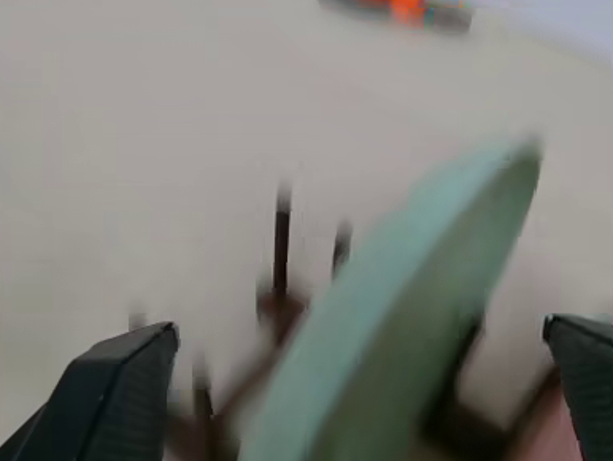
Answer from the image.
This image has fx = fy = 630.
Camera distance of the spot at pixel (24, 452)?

6.4 cm

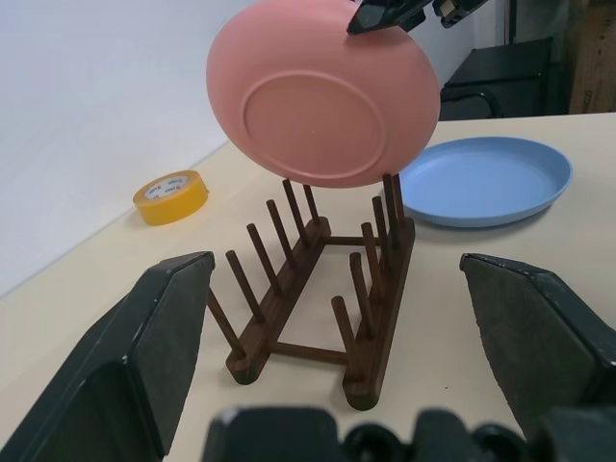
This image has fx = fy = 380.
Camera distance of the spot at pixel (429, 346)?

28.1 cm

